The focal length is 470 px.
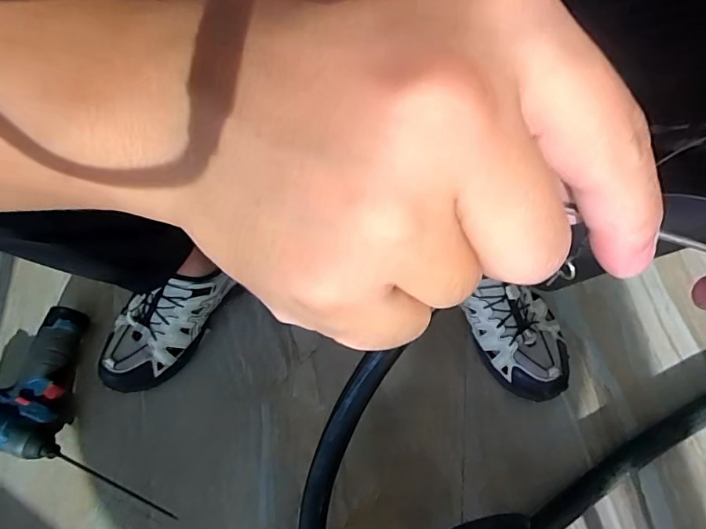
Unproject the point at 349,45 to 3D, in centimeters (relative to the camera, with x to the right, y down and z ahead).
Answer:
(0.0, -4.0, 8.9)

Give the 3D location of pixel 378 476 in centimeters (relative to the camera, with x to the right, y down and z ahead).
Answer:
(3.2, 26.7, 56.4)

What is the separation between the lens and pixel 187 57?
10.8 cm

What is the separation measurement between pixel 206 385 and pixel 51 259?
10.51 inches

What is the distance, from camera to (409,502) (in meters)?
0.55

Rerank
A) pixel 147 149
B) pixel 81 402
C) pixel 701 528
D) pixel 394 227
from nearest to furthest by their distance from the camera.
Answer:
pixel 394 227, pixel 147 149, pixel 701 528, pixel 81 402

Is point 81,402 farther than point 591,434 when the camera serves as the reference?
Yes

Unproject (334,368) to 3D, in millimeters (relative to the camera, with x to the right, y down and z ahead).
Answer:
(-24, 145, 634)

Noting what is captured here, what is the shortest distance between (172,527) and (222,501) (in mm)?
63

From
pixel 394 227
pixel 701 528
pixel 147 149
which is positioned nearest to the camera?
pixel 394 227

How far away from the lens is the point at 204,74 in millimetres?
106

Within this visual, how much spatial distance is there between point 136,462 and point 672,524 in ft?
2.19

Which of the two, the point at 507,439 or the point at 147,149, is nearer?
the point at 147,149

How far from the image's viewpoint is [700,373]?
0.58 m

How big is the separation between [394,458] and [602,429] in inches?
10.46

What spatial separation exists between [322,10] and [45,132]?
6.8cm

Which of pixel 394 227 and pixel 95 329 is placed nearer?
pixel 394 227

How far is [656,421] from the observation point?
55.2cm

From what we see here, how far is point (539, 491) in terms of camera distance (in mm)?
531

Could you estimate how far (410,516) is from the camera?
538mm

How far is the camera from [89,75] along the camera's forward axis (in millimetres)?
109

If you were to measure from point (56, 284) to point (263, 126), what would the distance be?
0.78 meters

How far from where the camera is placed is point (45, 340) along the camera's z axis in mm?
638
